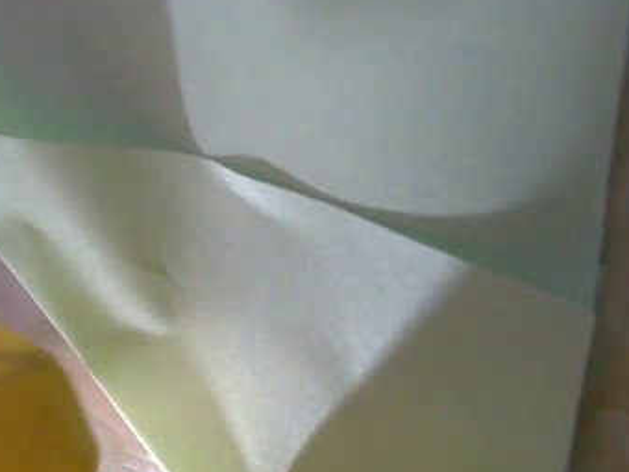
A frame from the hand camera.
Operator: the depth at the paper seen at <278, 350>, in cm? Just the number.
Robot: 7.9
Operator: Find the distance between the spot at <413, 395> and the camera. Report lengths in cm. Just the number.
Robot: 6.9
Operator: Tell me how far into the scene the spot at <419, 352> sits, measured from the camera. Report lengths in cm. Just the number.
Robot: 6.7
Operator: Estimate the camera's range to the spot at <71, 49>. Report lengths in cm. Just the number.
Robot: 8.3
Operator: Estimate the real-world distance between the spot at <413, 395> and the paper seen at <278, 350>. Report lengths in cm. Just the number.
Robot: 1.6
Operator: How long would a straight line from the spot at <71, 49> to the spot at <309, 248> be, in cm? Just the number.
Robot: 3.8
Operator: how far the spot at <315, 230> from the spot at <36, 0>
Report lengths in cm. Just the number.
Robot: 4.5
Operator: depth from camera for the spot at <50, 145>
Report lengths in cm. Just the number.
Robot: 9.1
